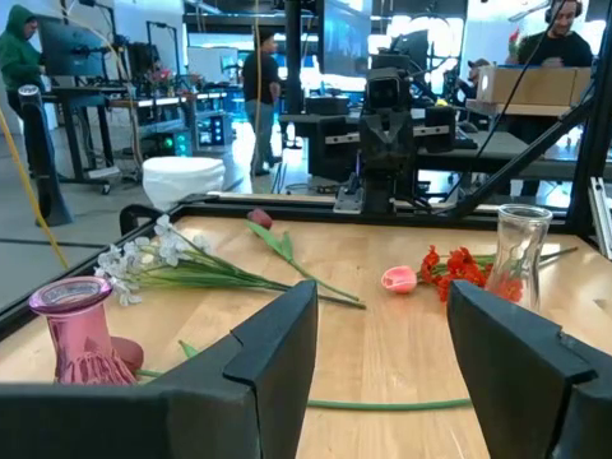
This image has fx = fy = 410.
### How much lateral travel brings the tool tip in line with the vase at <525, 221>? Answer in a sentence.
The arm's lateral step to align the jaws with the vase at <525, 221> is 6.9 inches right.

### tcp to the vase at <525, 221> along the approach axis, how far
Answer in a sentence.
To be level with the vase at <525, 221>, the gripper must still advance 12.4 inches.

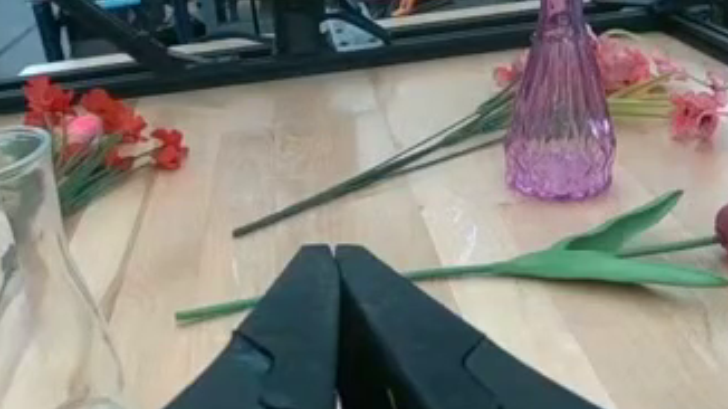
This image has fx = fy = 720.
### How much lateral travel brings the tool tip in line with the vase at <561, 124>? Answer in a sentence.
The arm's lateral step to align the jaws with the vase at <561, 124> is 6.6 inches right.

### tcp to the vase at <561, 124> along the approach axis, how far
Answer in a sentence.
To be level with the vase at <561, 124>, the gripper must still advance 12.5 inches.

